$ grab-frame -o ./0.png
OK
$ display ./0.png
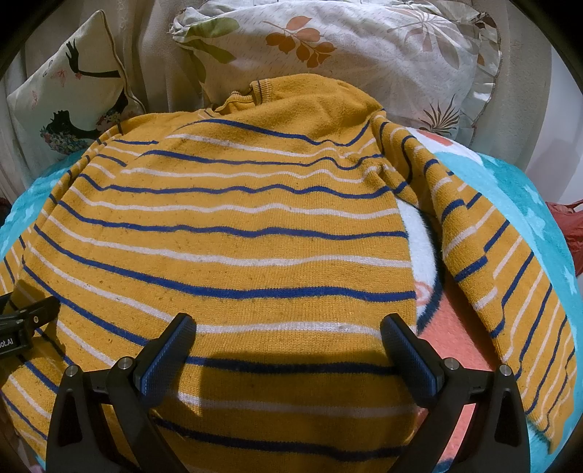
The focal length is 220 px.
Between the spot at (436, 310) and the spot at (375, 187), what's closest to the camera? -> The spot at (436, 310).
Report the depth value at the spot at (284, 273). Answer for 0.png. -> 4.9 inches.
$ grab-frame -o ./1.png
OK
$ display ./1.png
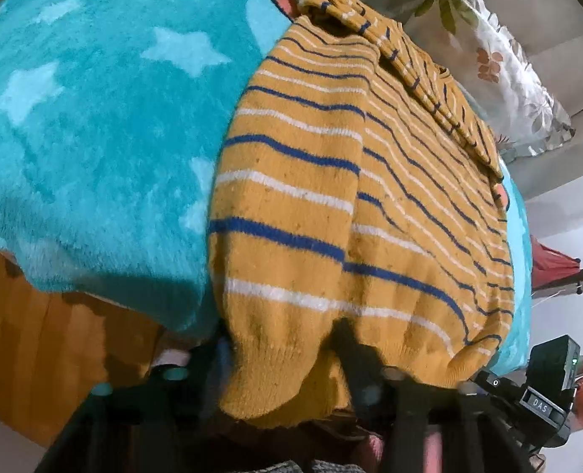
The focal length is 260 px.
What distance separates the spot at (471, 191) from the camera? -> 9.8 inches.
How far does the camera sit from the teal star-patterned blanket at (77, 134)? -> 3.0 inches.
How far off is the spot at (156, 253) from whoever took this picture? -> 3.6 inches.
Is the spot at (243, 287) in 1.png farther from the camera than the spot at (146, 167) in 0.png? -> No.
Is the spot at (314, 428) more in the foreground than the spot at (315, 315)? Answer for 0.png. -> Yes.
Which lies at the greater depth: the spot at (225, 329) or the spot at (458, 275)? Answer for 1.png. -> The spot at (458, 275).
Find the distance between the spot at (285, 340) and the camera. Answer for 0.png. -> 4.0 inches.
